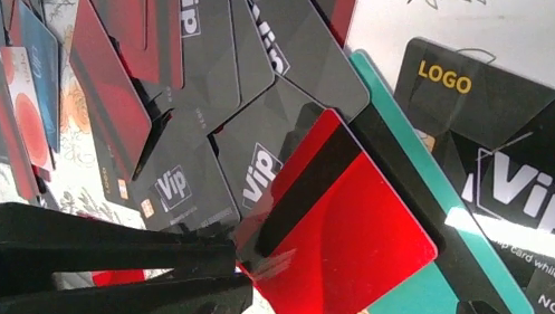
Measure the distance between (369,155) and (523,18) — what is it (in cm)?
5.7

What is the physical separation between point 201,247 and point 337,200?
0.185 feet

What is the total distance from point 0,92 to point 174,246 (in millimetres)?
305

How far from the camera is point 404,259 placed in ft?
0.446

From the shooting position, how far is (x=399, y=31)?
0.406 feet

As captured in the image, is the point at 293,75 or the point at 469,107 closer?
the point at 469,107

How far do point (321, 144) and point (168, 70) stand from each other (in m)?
0.087

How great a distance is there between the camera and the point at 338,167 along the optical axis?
148 mm

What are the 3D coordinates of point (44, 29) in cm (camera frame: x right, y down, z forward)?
(-13.7, -7.6, 30.3)

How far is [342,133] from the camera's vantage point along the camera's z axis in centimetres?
14.4

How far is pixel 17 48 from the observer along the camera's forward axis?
0.345 metres

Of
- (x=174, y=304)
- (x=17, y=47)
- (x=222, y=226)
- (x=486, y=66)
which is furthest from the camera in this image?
(x=17, y=47)

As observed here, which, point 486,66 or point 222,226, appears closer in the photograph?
point 486,66

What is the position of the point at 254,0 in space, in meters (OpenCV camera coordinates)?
(-0.007, -0.052, 0.162)

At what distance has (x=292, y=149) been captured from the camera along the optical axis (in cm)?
16.3

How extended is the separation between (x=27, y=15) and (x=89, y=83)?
0.270 feet

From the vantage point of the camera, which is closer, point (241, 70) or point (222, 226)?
point (241, 70)

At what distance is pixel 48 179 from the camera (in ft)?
1.212

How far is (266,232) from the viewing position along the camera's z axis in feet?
0.607

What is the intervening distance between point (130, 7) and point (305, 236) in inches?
5.16

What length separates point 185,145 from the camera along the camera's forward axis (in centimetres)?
21.4

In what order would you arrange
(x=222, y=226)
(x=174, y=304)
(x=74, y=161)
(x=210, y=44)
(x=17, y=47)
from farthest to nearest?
(x=17, y=47)
(x=74, y=161)
(x=222, y=226)
(x=210, y=44)
(x=174, y=304)

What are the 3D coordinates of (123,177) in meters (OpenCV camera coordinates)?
(-0.082, 0.011, 0.272)
